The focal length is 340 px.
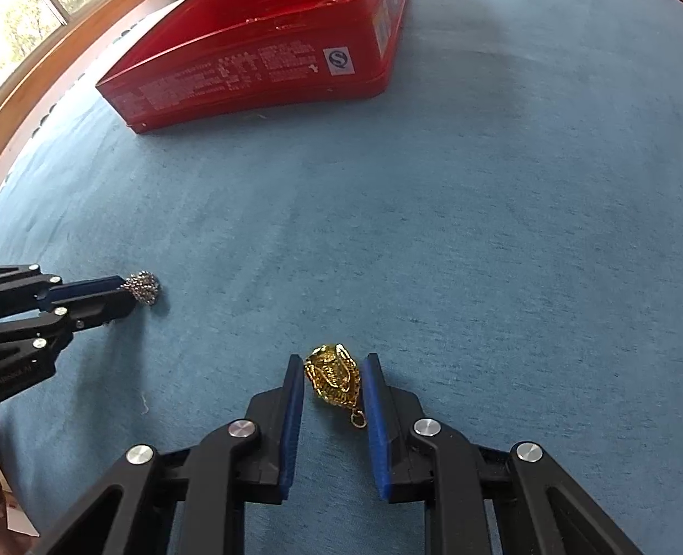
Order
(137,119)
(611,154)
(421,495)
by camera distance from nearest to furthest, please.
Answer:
(421,495) < (611,154) < (137,119)

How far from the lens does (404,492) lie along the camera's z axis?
0.214 feet

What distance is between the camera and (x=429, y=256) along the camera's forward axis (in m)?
0.14

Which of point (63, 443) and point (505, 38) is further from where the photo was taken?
point (505, 38)

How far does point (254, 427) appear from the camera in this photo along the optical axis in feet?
0.25

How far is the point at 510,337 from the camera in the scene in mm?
120

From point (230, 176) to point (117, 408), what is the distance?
15.3 centimetres

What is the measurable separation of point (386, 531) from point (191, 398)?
104 mm

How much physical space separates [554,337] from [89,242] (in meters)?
0.30

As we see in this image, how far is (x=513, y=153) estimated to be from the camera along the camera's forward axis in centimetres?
15.2

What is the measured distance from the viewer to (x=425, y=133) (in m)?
0.17

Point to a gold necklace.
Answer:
(332, 378)

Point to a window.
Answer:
(2,6)

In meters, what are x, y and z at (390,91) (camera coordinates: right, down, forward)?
(0.032, -0.117, 0.191)

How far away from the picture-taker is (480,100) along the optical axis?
0.563ft

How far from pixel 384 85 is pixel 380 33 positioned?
0.04 meters

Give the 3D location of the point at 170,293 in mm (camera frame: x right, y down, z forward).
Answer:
(-93, 9, 169)

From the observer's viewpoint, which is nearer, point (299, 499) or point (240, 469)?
point (240, 469)

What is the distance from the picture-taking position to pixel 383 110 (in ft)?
0.61
